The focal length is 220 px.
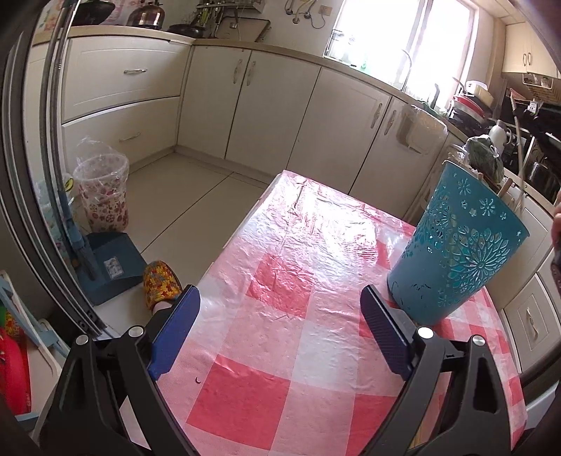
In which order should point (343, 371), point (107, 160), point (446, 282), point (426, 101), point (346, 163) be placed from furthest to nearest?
point (426, 101), point (346, 163), point (107, 160), point (446, 282), point (343, 371)

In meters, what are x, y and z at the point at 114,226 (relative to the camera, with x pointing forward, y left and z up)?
(0.622, 0.601, 0.005)

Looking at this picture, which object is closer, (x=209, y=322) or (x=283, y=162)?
(x=209, y=322)

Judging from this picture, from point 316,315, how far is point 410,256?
124 mm

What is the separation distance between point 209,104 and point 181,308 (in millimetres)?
1247

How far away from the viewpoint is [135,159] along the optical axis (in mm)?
921

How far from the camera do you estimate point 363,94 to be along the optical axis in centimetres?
83.6

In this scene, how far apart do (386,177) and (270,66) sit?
830 millimetres

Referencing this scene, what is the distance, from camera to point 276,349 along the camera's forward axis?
0.141 m

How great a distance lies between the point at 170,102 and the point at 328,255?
123.4 centimetres

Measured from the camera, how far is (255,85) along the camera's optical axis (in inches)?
36.57

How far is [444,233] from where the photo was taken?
0.159 meters

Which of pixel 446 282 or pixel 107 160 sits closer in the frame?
pixel 446 282

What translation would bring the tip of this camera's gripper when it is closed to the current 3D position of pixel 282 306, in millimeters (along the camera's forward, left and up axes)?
(43, -3, -31)

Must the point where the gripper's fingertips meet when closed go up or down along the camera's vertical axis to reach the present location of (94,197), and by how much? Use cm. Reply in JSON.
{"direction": "up", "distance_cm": 13.1}

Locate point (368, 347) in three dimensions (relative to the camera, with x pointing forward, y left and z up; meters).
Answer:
(0.161, -0.080, -0.108)

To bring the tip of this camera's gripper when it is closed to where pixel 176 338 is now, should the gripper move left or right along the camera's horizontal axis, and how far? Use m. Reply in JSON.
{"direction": "left", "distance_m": 0.044}

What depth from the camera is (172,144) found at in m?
1.187

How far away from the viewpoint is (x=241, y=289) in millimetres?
172

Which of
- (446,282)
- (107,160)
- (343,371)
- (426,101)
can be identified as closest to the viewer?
(343,371)

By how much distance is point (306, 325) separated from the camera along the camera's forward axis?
16.5 cm

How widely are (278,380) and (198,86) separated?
1.330 metres

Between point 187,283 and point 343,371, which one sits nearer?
point 343,371

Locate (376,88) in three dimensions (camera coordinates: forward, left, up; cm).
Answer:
(80.2, -46.6, 66.6)

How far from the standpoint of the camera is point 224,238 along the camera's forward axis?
841 millimetres

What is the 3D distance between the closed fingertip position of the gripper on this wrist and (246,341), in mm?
53

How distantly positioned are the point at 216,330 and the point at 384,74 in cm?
174.8
